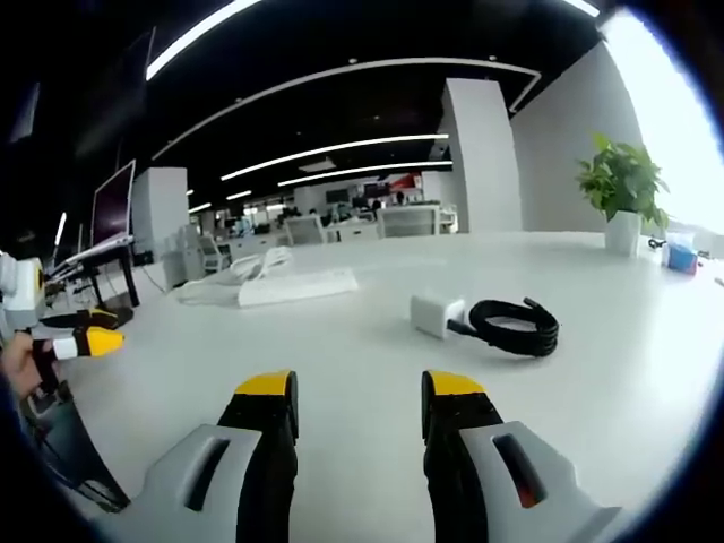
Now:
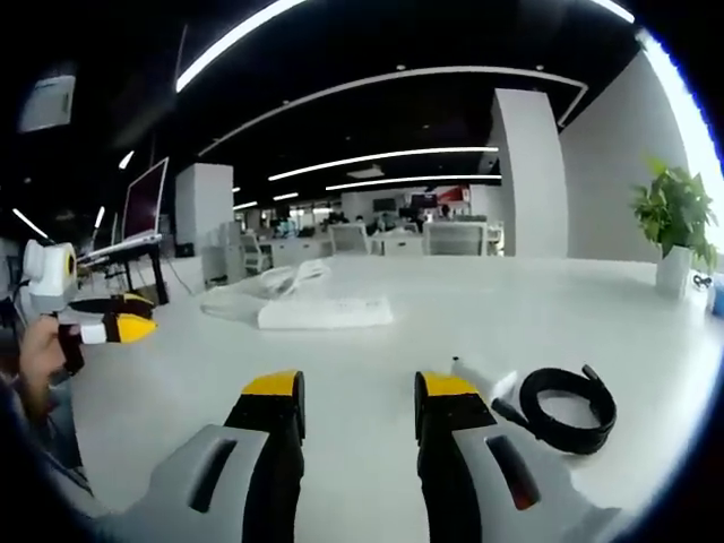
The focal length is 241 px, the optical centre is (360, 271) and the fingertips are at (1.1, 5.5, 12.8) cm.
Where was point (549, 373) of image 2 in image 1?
[493, 304]
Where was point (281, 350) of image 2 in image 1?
[260, 324]
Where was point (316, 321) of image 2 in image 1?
[291, 294]
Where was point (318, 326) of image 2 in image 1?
[293, 298]
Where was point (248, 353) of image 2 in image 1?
[229, 334]
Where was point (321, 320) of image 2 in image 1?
[295, 292]
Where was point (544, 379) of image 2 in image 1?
[489, 307]
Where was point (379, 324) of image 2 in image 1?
[347, 290]
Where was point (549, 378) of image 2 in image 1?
[494, 307]
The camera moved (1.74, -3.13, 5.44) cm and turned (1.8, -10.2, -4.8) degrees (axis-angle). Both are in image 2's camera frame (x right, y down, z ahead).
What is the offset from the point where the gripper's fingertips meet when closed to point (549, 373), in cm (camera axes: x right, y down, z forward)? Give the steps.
Match in image 1: (493, 304)
Lens distortion: too large to triangulate
Depth ≈ 14.4 cm
Right of the camera ≈ 16.2 cm
Down from the camera ≈ 8.8 cm
Offset = (right, down, depth) − fingertips = (16.2, 8.8, 14.4) − (1.1, 5.5, 12.8) = (15.1, 3.3, 1.6) cm
Between the fingers? no
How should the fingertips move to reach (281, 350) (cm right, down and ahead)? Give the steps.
Match in image 1: (260, 324)
Lens distortion: too large to triangulate
Depth ≈ 28.9 cm
Right of the camera ≈ -10.3 cm
Down from the camera ≈ 10.3 cm
Offset = (right, down, depth) − fingertips = (-10.3, 10.3, 28.9) − (1.1, 5.5, 12.8) = (-11.4, 4.8, 16.1) cm
Between the fingers? no
